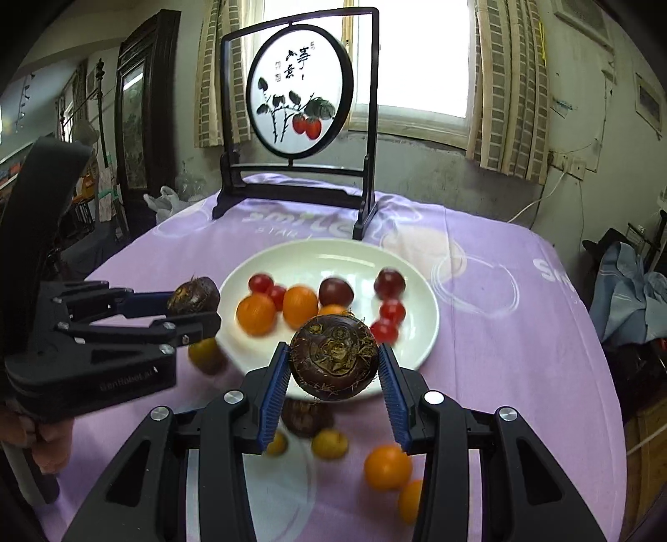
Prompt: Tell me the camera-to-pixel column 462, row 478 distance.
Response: 4.2 cm

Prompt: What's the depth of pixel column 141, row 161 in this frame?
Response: 112.9 cm

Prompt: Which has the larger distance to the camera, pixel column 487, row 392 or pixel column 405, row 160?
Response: Pixel column 405, row 160

